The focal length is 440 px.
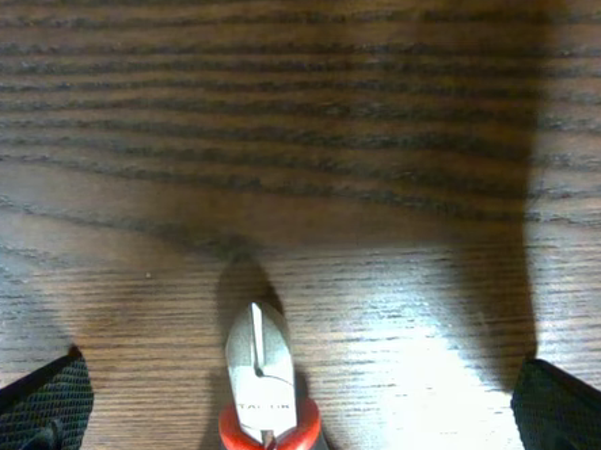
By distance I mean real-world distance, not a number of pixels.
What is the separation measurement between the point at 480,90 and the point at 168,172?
54 millimetres

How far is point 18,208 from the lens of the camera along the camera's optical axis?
0.080m

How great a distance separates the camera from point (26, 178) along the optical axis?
0.078 metres

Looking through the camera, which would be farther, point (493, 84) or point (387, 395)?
point (387, 395)

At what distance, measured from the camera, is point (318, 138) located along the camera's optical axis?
0.075m

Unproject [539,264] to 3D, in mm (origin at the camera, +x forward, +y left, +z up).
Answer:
(86, -47, -8)

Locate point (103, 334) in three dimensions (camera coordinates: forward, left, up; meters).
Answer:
(0.093, 0.042, -0.023)

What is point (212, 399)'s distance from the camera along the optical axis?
0.102 metres

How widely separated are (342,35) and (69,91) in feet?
0.147

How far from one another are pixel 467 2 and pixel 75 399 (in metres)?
0.103

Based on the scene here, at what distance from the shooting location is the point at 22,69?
0.228 ft

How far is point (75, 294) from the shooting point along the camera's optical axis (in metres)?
0.089

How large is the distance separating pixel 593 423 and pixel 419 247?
0.129 ft

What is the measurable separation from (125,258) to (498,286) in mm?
74

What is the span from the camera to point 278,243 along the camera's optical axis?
0.274ft

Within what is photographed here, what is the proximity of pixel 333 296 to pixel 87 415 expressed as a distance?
6.0 centimetres

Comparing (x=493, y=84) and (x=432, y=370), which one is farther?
(x=432, y=370)

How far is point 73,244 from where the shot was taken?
0.084 metres

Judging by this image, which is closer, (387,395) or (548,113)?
(548,113)

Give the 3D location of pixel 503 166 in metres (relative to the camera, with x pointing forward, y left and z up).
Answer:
(0.077, -0.036, 0.010)

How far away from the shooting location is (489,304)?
0.295ft
